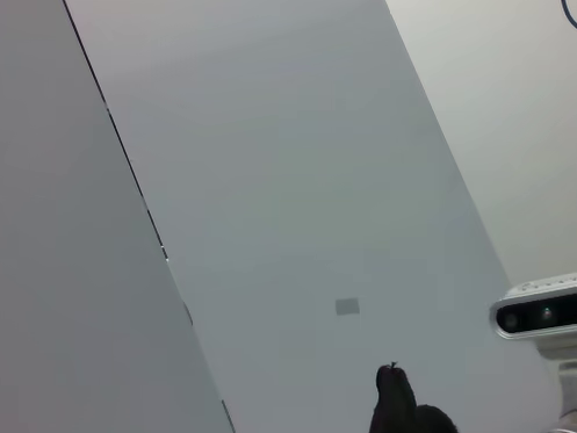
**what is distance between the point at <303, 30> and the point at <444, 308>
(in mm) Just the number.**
441

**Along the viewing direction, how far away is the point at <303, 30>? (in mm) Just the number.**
1021

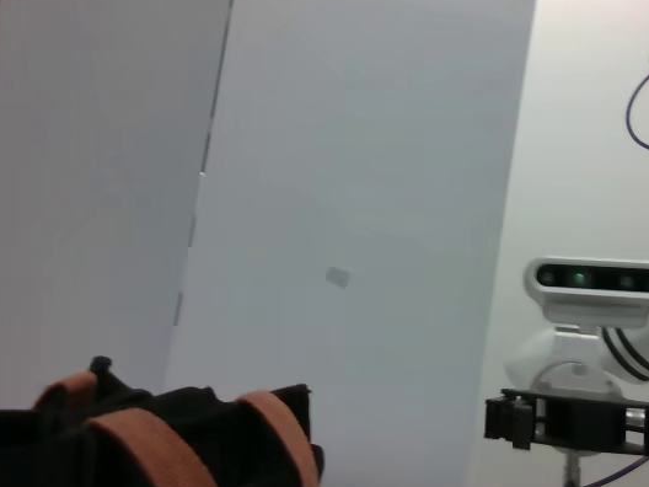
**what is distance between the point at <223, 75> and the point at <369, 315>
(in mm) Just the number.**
395

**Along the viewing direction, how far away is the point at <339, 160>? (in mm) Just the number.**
1052

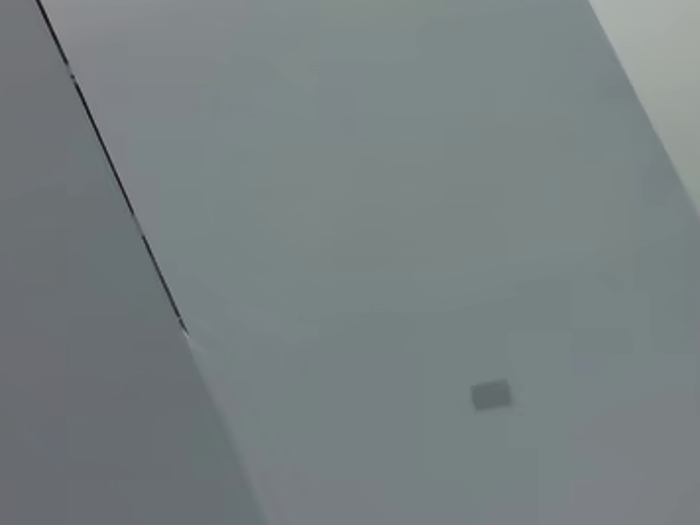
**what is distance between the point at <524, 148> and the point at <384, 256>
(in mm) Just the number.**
149

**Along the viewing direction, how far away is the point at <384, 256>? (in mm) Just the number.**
1015

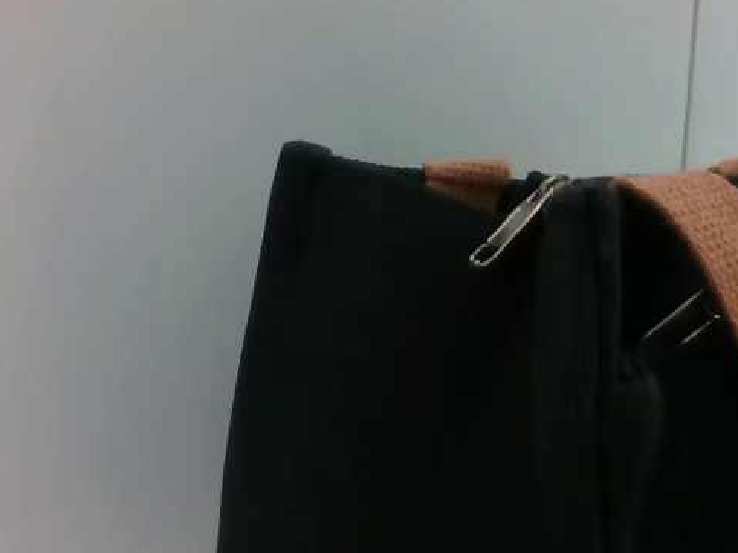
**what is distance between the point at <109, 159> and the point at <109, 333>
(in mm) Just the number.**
80

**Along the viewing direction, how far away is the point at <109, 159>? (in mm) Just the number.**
403

